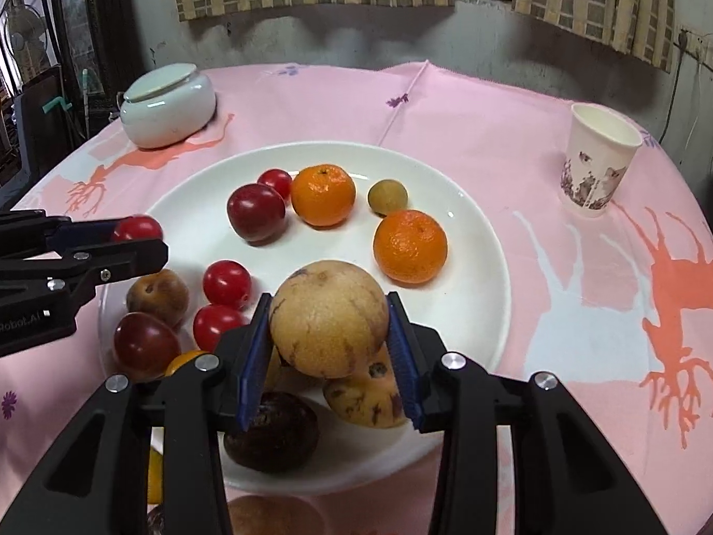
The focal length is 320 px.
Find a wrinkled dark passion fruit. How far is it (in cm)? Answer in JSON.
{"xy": [271, 432], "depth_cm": 10.9}
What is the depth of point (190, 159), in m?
0.328
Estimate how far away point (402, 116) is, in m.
0.337
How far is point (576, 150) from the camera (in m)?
0.199
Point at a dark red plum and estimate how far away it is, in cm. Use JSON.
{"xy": [145, 345], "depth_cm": 12.8}
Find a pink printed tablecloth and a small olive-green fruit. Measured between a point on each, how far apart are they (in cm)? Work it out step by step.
Pink printed tablecloth: at (569, 308), depth ≈ 16.1 cm
Small olive-green fruit: at (388, 196), depth ≈ 22.4 cm
Gap across the image ≈ 13.8 cm
Depth gap = 22.4 - 16.1 = 6.3 cm
Distance = sqrt(gap across the image^2 + depth gap^2) = sqrt(13.8^2 + 6.3^2) = 15.2 cm
